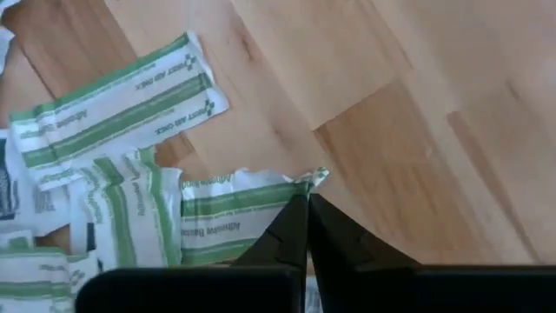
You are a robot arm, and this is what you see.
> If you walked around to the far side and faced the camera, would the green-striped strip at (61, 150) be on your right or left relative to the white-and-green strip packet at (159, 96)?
Right
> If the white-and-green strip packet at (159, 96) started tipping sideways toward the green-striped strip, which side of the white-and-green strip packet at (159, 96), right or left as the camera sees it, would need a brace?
Left
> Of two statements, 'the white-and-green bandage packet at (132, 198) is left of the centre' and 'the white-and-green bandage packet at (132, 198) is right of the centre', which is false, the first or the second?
The second
